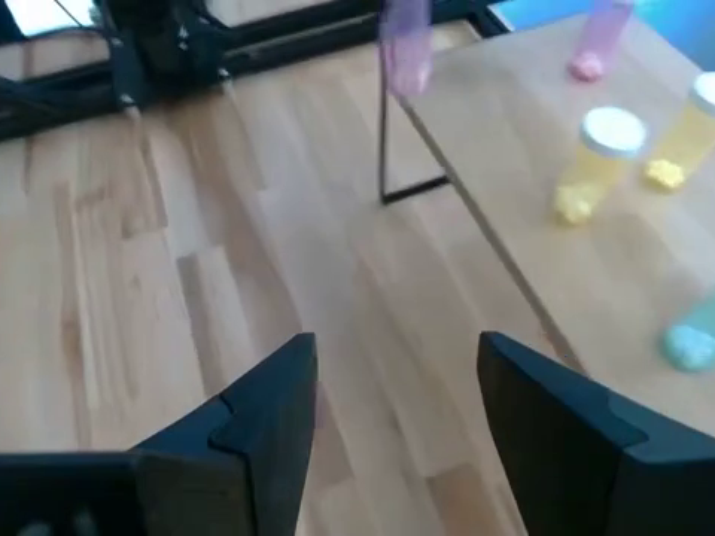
**Along the approach vector, what's the offset from the TCP to the pink bottle near <404, 24>?
(A) 10.5 cm
(B) 18.0 cm
(C) 6.1 cm**
(B)

**With respect to the gripper, is the white cap near <612, 127> located on the left or on the right?
(A) right
(B) left**
(A)

**What depth does the camera see the white cap near <612, 127> at?
(A) 5.2 cm
(B) 10.6 cm
(C) 2.6 cm
(D) 21.7 cm**
(D)

